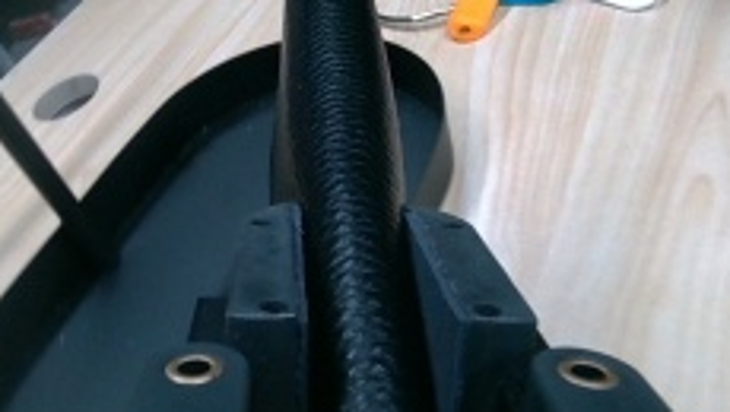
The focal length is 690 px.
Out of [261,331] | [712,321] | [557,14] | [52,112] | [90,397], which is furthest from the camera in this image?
[52,112]

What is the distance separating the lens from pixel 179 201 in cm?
34.1

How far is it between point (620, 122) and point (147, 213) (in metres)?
0.224

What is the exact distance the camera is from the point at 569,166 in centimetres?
30.1

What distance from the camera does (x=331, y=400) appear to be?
0.276 feet

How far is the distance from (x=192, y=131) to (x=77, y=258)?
9.8 cm

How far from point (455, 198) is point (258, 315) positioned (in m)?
0.233

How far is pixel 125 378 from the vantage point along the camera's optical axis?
0.272m

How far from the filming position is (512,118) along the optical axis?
0.330 m

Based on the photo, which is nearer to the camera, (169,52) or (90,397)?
(90,397)

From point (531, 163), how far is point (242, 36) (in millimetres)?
226

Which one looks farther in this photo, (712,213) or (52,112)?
(52,112)

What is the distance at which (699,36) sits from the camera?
0.341 m

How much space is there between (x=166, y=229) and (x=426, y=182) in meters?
0.132

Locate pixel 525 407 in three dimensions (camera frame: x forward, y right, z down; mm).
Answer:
(75, 17, 21)

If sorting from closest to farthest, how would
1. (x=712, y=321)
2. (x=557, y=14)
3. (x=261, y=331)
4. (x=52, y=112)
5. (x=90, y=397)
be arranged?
(x=261, y=331) → (x=712, y=321) → (x=90, y=397) → (x=557, y=14) → (x=52, y=112)

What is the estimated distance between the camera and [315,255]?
101 mm

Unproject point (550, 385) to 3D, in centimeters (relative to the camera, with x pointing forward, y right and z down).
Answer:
(7.2, 1.8, 1.8)

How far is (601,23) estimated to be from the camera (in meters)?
0.365

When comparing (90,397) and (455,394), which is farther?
(90,397)

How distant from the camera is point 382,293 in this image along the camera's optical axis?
3.72 inches

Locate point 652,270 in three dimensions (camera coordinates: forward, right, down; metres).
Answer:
(0.257, 0.101, 0.023)
